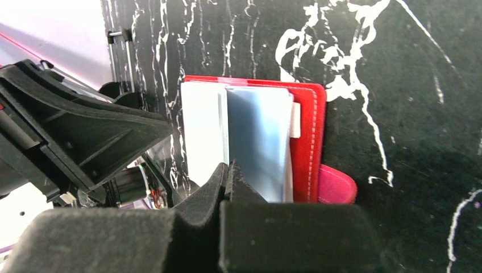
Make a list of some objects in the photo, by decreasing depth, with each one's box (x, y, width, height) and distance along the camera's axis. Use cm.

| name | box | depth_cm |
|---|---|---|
| white paper card | [181, 82, 48, 105] | 19.1 |
| red wallet | [185, 76, 141, 126] | 13.0 |

